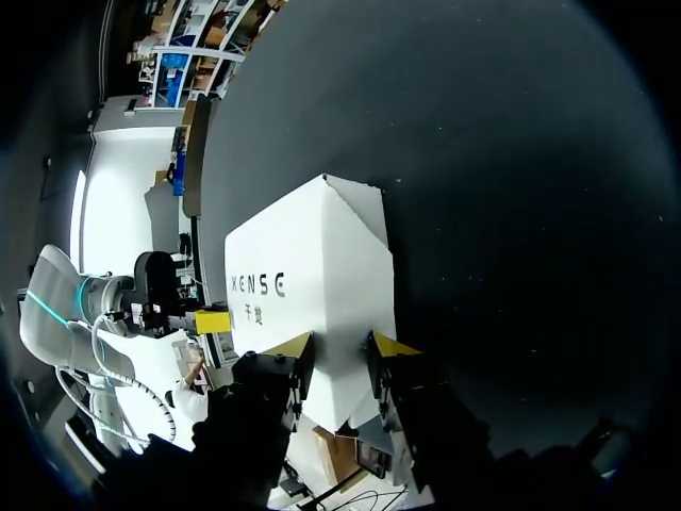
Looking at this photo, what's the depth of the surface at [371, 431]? Around 5.7 inches
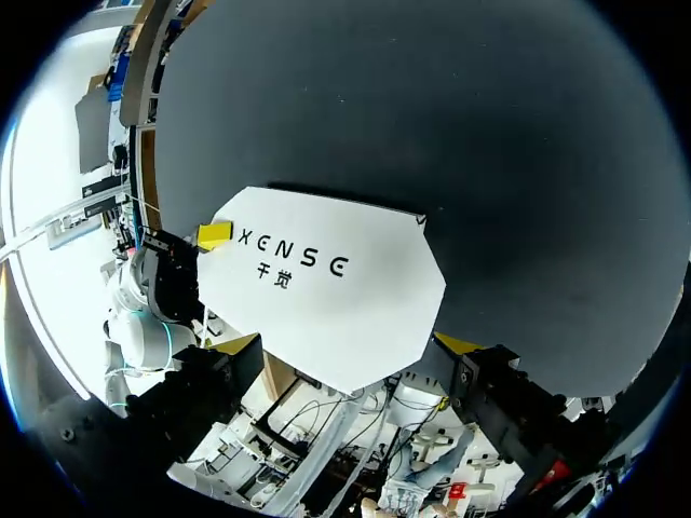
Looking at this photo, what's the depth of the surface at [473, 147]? Around 6.2 inches
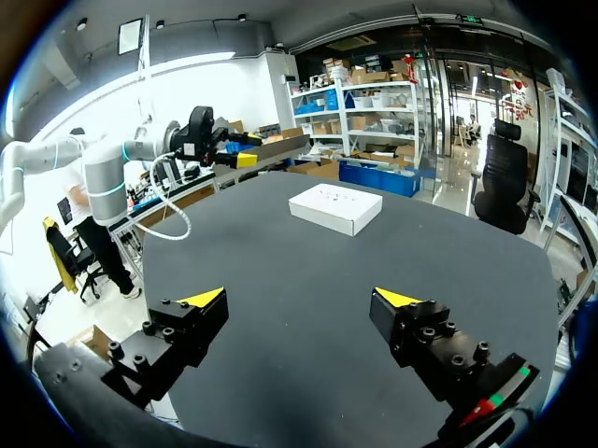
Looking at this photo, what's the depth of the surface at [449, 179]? Around 94.2 inches
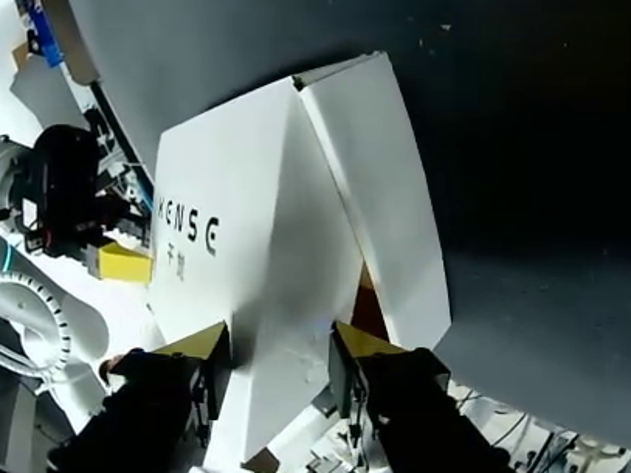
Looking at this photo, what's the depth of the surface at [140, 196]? Around 55.4 inches
